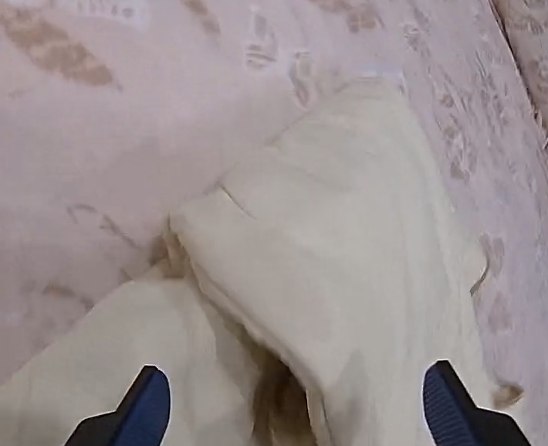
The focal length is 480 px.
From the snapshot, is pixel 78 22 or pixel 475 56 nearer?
pixel 78 22

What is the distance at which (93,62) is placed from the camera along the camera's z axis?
16.5 centimetres

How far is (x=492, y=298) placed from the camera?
0.58 metres

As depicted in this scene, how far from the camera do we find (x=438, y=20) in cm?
61.2

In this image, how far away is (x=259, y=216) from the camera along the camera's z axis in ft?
0.54

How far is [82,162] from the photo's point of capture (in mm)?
157

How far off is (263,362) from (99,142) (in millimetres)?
102

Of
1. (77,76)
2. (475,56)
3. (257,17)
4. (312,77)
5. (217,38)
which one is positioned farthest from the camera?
(475,56)

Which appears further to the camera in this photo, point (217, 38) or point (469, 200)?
point (469, 200)

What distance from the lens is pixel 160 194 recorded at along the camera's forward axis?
185 mm

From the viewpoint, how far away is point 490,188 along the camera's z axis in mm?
689

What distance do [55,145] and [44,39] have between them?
4.0 cm

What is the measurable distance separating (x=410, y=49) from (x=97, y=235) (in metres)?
0.42

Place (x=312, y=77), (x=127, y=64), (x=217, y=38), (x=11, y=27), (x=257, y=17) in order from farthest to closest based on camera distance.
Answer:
(x=312, y=77) → (x=257, y=17) → (x=217, y=38) → (x=127, y=64) → (x=11, y=27)

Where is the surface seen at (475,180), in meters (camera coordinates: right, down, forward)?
(0.274, -0.060, 0.606)

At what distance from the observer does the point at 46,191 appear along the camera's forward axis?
0.473ft

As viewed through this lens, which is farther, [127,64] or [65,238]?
[127,64]

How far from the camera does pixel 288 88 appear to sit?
0.882ft

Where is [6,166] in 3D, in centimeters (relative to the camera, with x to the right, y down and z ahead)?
(-8.4, -1.8, 13.3)

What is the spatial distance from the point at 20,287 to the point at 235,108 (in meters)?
0.14

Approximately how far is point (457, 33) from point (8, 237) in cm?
76.6

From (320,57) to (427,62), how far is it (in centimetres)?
27.1

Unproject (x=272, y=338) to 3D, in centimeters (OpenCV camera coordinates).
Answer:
(-0.1, 3.7, 14.9)
